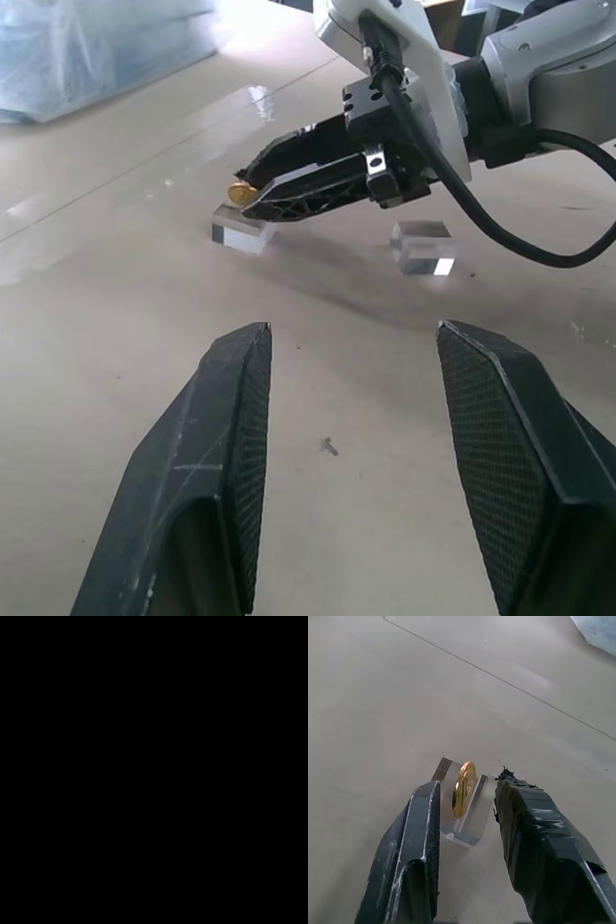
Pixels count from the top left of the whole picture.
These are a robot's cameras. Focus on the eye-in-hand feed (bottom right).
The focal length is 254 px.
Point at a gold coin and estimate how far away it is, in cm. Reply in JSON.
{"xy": [464, 788], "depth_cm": 11.7}
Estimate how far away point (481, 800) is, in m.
0.126
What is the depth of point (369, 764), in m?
0.128
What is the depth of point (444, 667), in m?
0.175
